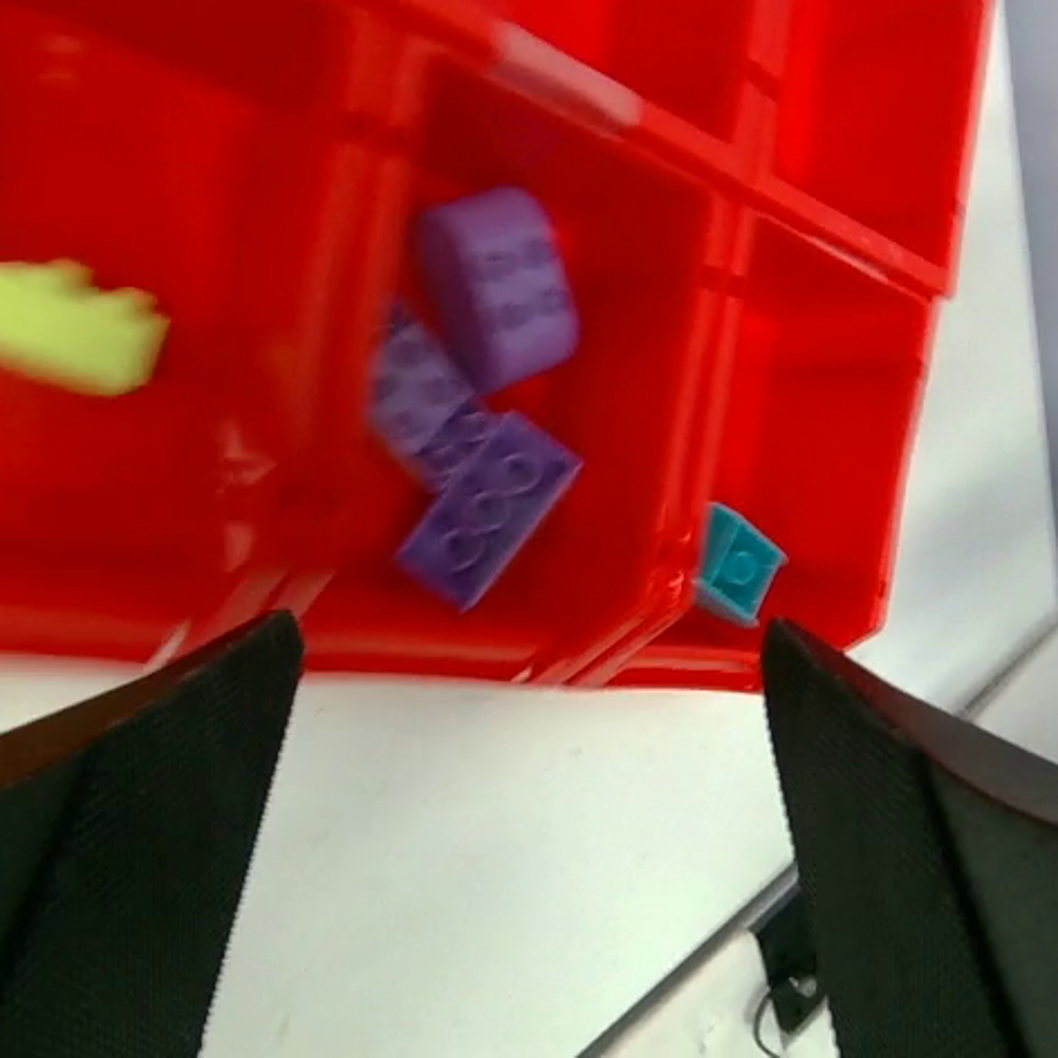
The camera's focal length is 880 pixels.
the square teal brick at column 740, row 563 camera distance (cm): 35.3
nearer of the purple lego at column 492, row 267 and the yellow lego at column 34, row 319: yellow lego
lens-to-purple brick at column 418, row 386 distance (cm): 28.7
